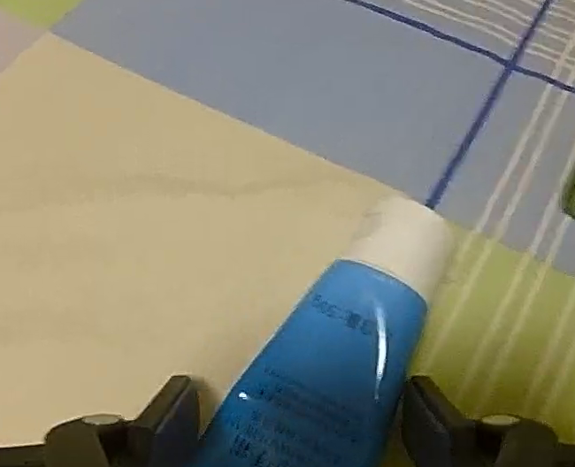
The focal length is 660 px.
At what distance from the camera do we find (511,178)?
0.651ft

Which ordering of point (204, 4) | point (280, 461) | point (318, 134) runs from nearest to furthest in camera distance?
point (280, 461) → point (318, 134) → point (204, 4)

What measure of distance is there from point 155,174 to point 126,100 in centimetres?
3.7

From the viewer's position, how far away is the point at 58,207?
203 millimetres

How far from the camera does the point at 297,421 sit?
0.469ft

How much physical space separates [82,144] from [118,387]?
8.9 cm

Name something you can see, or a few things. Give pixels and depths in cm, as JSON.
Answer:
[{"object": "blue tube", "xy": [311, 378], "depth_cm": 14.8}]

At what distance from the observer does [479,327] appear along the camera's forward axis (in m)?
0.173

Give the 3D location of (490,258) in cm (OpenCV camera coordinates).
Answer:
(5.8, 0.7, 18.3)

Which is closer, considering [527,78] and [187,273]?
[187,273]

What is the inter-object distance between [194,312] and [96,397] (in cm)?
3.6

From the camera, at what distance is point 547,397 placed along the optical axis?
0.160 meters

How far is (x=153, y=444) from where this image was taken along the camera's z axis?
0.108 meters

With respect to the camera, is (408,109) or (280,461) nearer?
(280,461)

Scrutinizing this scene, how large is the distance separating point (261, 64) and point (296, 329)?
0.114m

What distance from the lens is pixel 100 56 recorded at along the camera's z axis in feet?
0.791

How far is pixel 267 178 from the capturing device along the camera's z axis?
0.668ft

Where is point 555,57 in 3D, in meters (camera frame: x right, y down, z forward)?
(0.100, -0.066, 0.227)
